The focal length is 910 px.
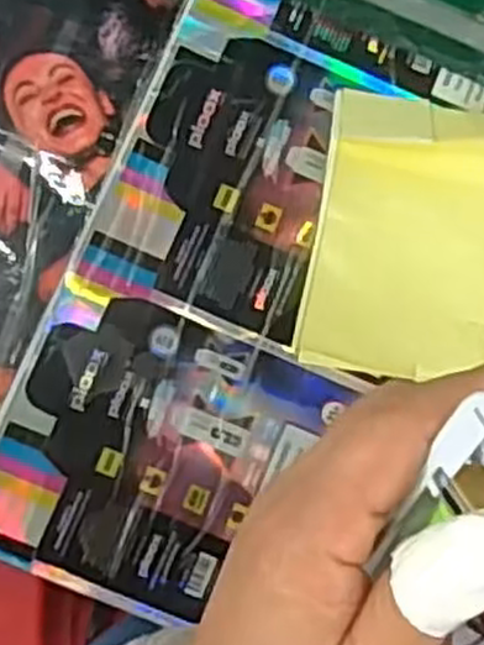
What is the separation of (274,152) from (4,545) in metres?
0.24

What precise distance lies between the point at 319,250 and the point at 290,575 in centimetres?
25.2

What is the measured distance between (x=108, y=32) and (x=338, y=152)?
13.6 cm

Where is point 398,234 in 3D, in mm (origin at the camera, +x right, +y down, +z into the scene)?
(78, -44, 451)

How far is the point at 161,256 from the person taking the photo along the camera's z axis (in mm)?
468

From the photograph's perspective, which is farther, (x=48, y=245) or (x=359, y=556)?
(x=48, y=245)

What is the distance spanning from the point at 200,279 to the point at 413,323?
110 mm

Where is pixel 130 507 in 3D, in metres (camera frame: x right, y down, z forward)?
(-0.057, 0.093, 0.476)

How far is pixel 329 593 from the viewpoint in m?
0.22

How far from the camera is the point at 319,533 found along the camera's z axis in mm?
222

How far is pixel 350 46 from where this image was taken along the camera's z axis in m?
0.47

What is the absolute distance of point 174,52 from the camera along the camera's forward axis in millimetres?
464

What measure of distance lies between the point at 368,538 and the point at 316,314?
23.8 cm

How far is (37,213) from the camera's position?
0.47 metres

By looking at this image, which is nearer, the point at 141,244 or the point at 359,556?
the point at 359,556

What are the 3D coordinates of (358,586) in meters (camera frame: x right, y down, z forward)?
(0.029, 0.064, 0.229)

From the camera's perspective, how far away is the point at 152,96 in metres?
0.47

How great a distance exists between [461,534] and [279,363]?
0.27 meters

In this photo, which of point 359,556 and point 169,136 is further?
point 169,136

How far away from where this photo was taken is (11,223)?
46.7cm

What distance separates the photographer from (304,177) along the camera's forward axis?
18.54 inches
